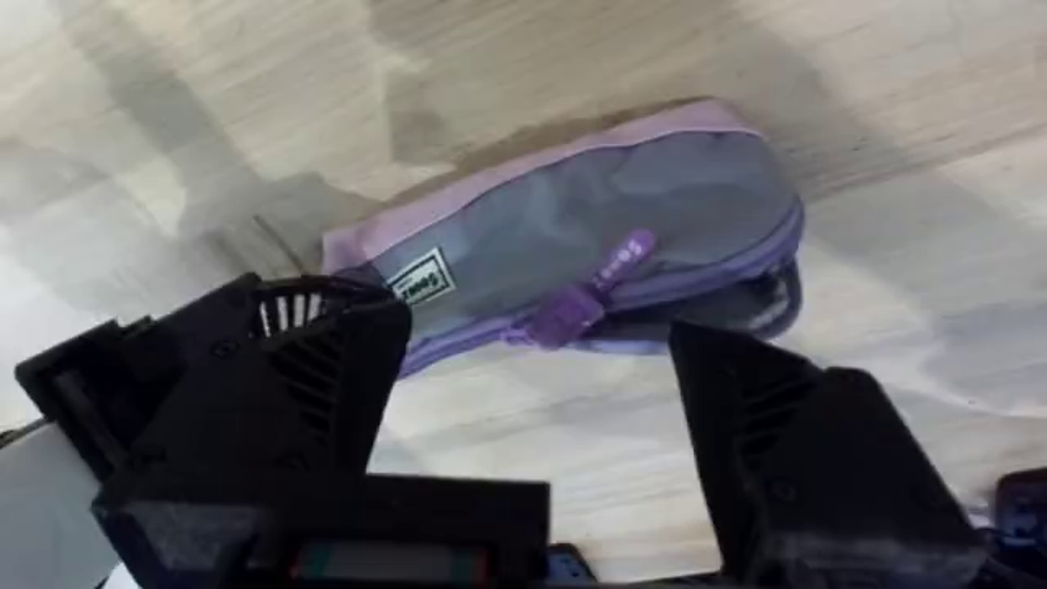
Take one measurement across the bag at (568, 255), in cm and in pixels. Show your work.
True size ≈ 8.5 cm
Endpoints: (535, 154), (600, 350)
Size in the image = √((600 - 535)² + (350 - 154)²) = 206 px
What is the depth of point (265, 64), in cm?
26.4
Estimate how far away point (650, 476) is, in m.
0.434
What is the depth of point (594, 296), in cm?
21.5
